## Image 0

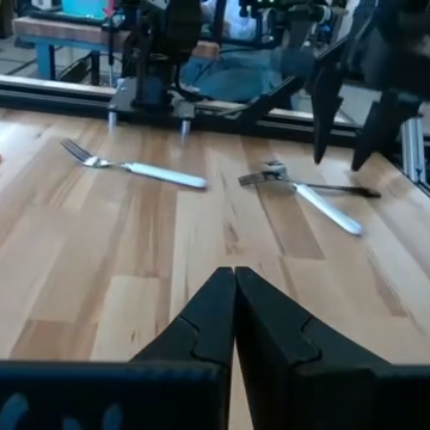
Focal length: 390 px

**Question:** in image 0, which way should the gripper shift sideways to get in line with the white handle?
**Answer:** right

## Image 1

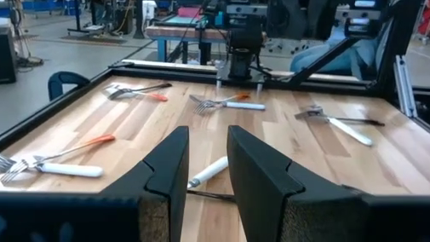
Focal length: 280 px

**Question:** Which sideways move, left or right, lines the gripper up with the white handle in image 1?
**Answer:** left

